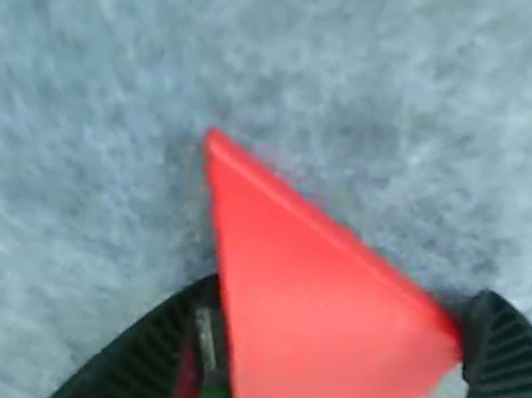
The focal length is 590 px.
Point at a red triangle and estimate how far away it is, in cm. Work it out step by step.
Pixel: (338, 342)
Endpoints: (227, 317), (426, 296)
Span in the image = √((426 - 227)² + (317 - 296)²) = 200 px
Actual span ≈ 3.6 cm
Depth = focal length × actual span / span in the image = 590 × 3.6 / 200 = 10.6 cm
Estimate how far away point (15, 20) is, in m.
0.097
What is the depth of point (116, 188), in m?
0.109
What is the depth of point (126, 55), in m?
0.098
